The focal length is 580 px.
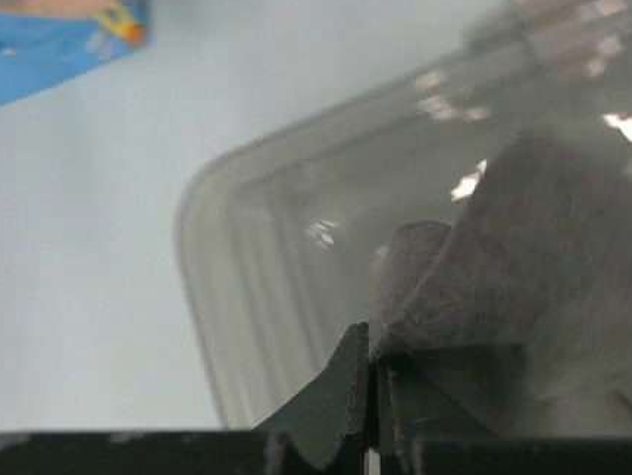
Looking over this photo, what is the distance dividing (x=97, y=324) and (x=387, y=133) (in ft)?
0.879

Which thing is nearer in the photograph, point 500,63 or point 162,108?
point 500,63

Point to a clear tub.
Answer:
[257,261]

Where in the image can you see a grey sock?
(606, 261)

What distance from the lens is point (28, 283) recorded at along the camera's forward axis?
0.471m

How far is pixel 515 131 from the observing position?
0.317 meters

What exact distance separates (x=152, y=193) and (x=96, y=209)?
2.01 inches

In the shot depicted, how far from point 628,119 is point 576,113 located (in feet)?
0.088

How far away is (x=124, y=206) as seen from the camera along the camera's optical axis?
0.429 metres

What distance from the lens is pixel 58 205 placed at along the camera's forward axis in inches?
17.82

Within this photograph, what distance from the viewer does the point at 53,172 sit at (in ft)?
1.482

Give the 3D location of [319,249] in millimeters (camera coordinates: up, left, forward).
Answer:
(-8, -3, 364)

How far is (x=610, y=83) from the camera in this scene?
0.961 ft

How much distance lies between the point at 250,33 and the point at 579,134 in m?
0.212

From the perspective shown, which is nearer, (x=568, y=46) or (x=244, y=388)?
(x=568, y=46)

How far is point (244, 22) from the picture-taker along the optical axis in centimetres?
38.1

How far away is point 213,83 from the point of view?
0.393m

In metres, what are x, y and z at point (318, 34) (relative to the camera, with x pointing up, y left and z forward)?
(0.123, -0.002, 0.362)

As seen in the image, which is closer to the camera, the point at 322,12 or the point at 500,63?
the point at 500,63
